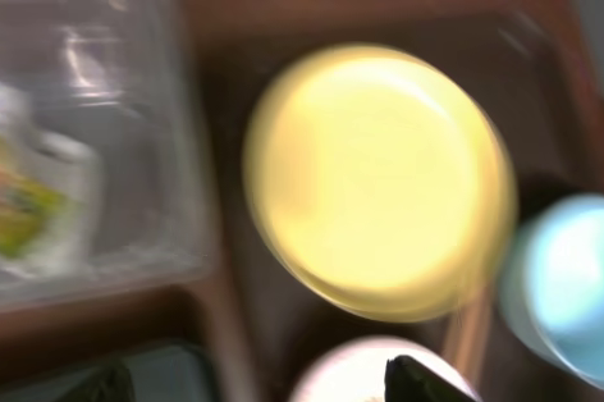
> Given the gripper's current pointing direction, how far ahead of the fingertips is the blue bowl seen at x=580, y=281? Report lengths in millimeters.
195 mm
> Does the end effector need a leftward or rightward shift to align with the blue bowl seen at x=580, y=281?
right
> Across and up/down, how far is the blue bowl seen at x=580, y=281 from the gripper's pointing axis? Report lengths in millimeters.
right 249 mm and down 100 mm
